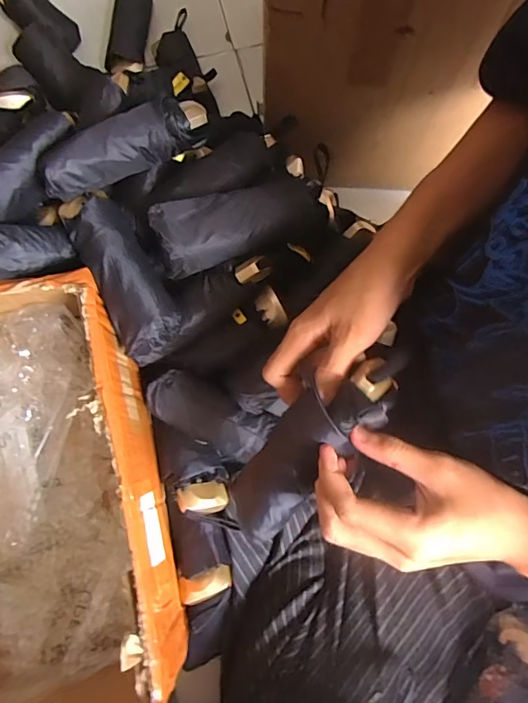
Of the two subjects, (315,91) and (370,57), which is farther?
(315,91)

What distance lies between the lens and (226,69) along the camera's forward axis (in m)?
0.72

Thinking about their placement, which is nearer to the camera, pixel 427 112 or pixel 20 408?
pixel 427 112

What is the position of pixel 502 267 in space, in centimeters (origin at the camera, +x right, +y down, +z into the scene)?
(13.4, -4.8, 25.8)

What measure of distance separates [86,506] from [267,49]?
531 mm

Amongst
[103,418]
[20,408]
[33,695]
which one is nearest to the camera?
[103,418]

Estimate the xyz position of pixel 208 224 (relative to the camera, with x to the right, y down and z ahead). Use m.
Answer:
(-0.050, -0.114, 0.397)

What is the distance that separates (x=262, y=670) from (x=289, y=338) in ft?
1.05

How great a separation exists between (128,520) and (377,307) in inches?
10.04

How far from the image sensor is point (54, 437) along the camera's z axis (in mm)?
545

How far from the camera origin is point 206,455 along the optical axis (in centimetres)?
47.2

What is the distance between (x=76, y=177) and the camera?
422 millimetres

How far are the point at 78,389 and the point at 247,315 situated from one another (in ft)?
0.82

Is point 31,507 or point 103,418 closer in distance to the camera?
point 103,418

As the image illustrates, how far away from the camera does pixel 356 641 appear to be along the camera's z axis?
419mm

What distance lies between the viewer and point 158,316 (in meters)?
0.41

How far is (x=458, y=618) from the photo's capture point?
0.42m

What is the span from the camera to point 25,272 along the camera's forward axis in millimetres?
426

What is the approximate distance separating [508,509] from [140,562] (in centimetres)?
27.0

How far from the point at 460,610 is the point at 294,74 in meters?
0.55

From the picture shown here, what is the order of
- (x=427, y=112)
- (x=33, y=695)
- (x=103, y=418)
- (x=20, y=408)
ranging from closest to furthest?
(x=103, y=418)
(x=33, y=695)
(x=427, y=112)
(x=20, y=408)

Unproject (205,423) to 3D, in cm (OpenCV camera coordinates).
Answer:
(-6.1, 7.4, 47.3)

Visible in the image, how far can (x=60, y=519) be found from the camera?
1.729 feet
